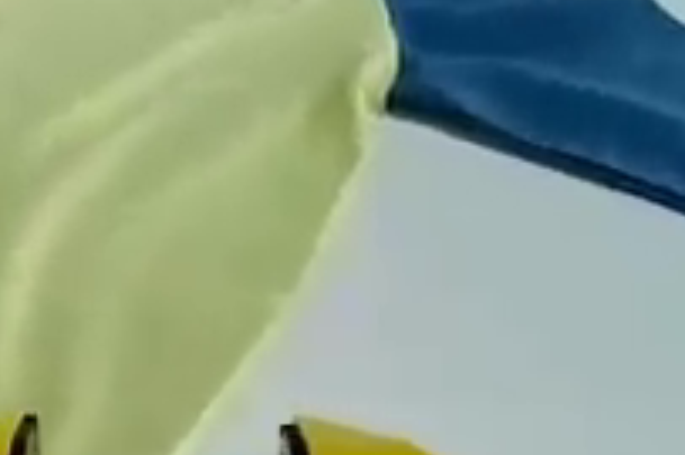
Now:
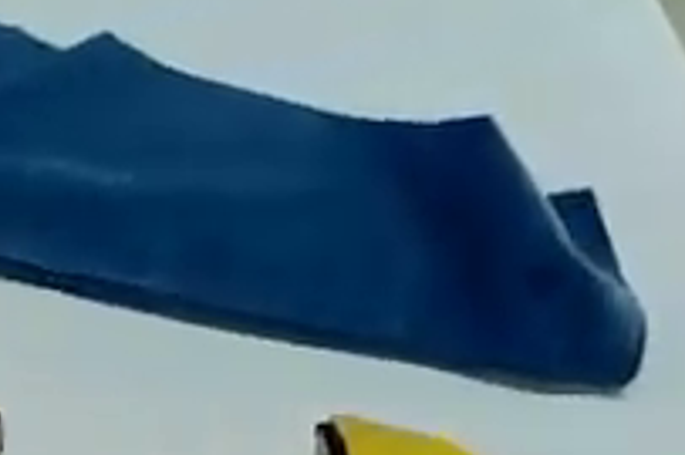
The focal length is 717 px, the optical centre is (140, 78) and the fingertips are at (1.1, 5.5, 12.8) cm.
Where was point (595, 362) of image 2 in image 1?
out of view
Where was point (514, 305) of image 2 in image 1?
out of view
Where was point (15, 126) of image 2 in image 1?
[563, 47]
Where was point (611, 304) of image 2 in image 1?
out of view
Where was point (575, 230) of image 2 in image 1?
out of view
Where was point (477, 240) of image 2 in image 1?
out of view
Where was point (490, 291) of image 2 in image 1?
out of view
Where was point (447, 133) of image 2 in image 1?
out of view
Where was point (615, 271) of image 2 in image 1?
out of view
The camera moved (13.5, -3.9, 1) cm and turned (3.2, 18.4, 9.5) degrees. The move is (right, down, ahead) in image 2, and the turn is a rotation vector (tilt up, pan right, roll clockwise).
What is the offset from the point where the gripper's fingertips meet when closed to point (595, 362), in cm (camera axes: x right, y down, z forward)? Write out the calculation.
In image 1: out of view, so can't triangulate
Estimated depth ≈ 16.4 cm
Right of the camera ≈ 13.1 cm
Down from the camera ≈ 8.1 cm
From the fingertips = (right, down, depth) - fingertips = (13.1, 8.1, 16.4) - (1.1, 5.5, 12.8) = (12.0, 2.6, 3.6) cm
Would closing now pinch that exact spot? no
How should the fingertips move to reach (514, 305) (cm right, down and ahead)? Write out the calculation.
In image 1: out of view, so can't triangulate
Estimated depth ≈ 18.4 cm
Right of the camera ≈ 11.1 cm
Down from the camera ≈ 6.7 cm
From the fingertips = (right, down, depth) - fingertips = (11.1, 6.7, 18.4) - (1.1, 5.5, 12.8) = (10.0, 1.2, 5.6) cm
Would closing now pinch that exact spot? no
